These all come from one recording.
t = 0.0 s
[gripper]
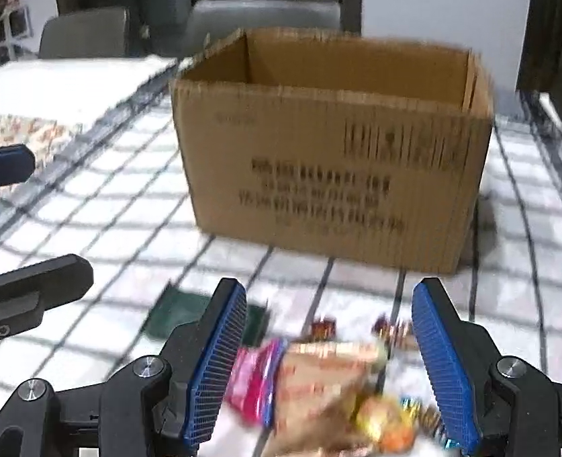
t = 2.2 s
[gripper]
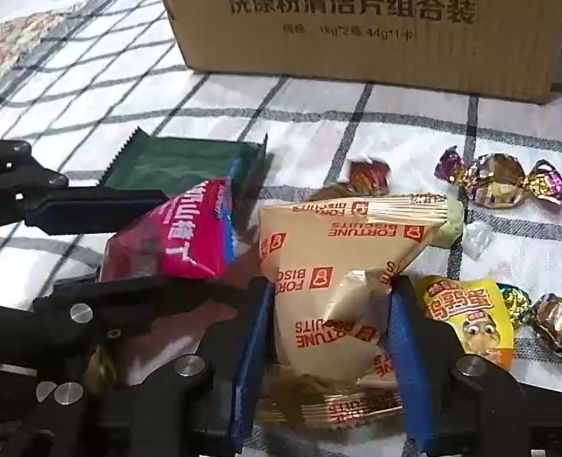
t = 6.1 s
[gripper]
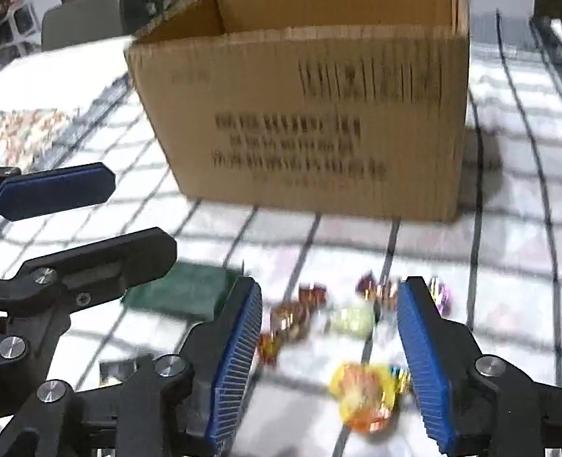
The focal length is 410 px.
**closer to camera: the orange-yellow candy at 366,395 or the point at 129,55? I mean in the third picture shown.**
The orange-yellow candy at 366,395.

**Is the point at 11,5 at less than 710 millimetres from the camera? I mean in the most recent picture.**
Nope.

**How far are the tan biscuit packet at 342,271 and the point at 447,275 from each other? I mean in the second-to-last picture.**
62 millimetres.

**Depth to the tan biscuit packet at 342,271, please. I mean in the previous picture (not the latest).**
111 millimetres.

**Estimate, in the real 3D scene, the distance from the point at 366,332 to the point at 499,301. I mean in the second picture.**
55 millimetres.

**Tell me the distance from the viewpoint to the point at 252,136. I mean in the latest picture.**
280 millimetres.

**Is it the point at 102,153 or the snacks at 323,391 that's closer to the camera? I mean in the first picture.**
The snacks at 323,391.

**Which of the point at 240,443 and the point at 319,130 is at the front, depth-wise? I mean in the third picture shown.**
The point at 240,443.

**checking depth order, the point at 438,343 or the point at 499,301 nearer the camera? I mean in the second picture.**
The point at 438,343.

